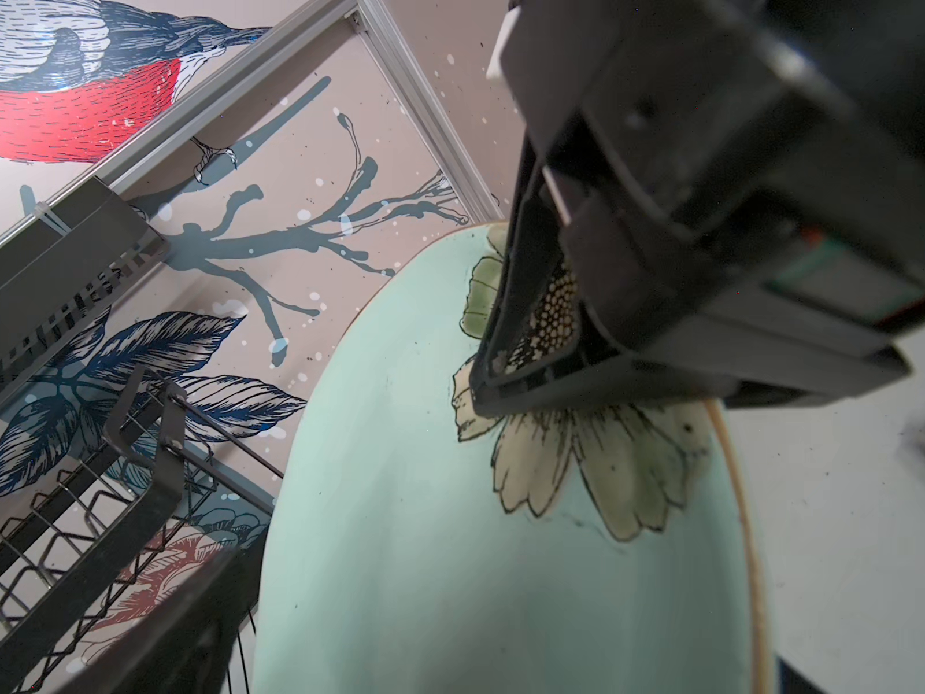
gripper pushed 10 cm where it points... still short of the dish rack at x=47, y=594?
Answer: No.
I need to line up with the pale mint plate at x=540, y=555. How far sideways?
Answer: My estimate is 28 mm right.
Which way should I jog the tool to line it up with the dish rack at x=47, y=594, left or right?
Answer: Hmm, left.
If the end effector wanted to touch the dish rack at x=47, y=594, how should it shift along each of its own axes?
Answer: You'd move 164 mm left, 80 mm down and 44 mm forward.
